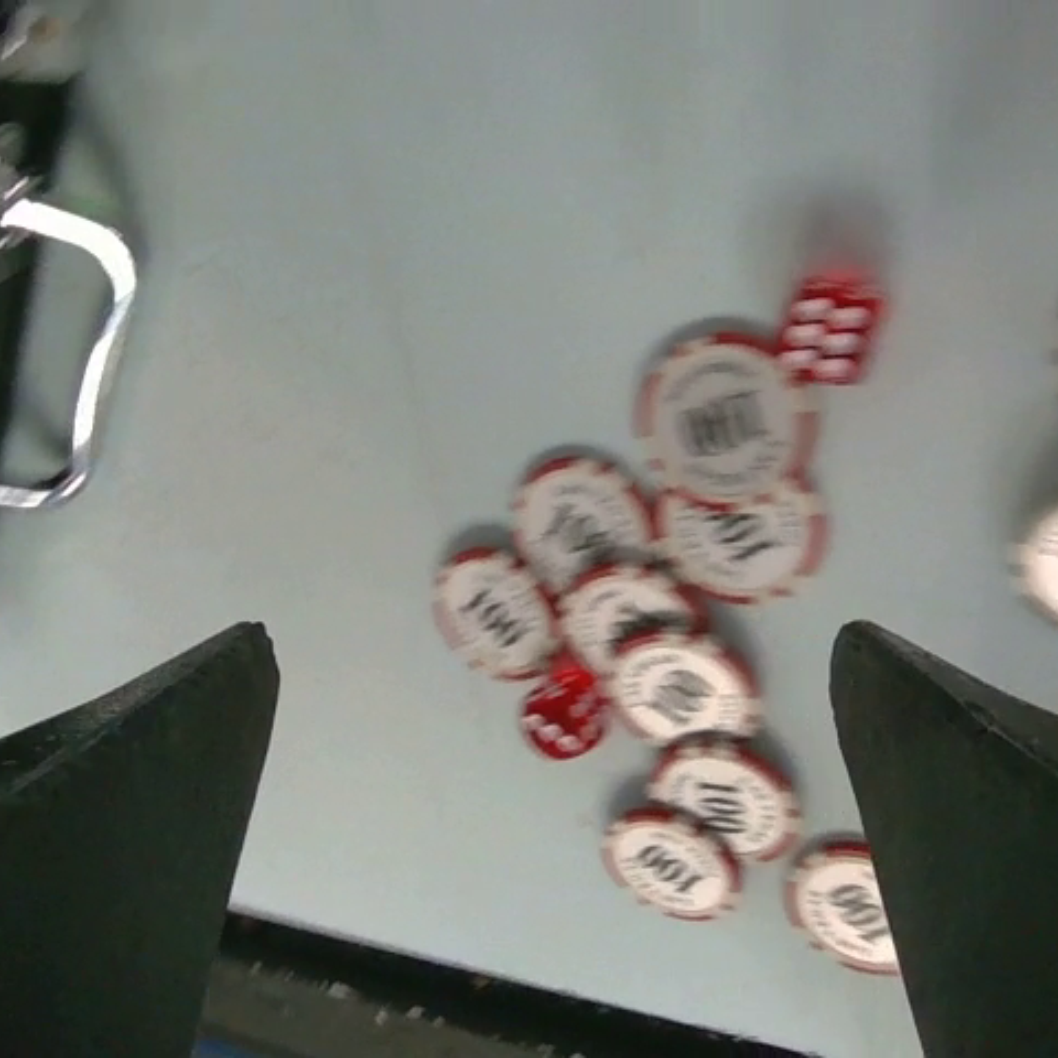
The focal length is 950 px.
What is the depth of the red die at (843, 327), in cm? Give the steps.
True span: about 1.7 cm
Edges: (788, 311), (876, 337)
Apparent span = sqrt((876 - 788)^2 + (337 - 311)^2) = 92 px
Depth = focal length * true span / apparent span = 950 * 1.7 / 92 = 17.6 cm
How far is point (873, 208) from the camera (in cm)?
18.6
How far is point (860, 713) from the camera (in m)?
0.136
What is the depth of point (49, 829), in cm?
8.5
